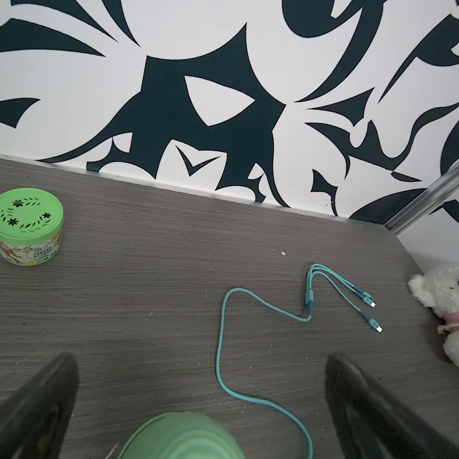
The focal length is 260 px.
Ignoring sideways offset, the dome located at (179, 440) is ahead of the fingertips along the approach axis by 0.7 in.
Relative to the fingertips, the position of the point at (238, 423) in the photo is lower.
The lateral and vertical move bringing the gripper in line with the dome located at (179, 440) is 0.4 in left and 3.3 in down.
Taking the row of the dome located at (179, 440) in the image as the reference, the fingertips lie above it.
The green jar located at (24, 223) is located 9.8 in from the end effector's fingertips.
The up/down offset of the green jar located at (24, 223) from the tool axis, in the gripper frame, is 1.3 in down.
